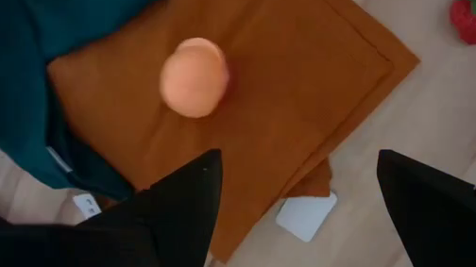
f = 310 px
Measured across, the pale orange rounded toy fruit comes to 4.7 cm.
The orange cloth at <318, 61> sits 24.0 cm from the camera.
